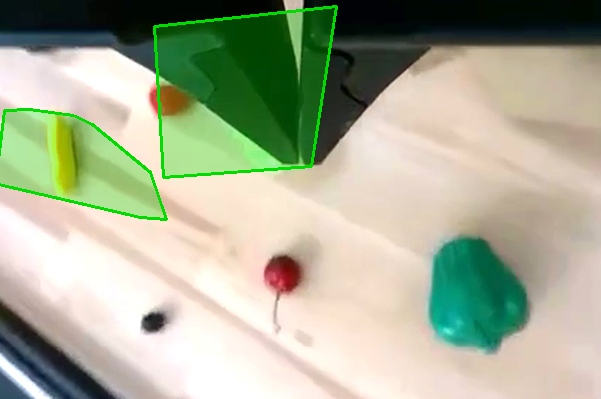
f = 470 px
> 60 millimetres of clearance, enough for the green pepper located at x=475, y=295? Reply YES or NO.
YES
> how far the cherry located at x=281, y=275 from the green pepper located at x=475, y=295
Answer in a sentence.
They're about 118 millimetres apart.
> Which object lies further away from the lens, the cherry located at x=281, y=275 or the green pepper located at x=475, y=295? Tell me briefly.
the cherry
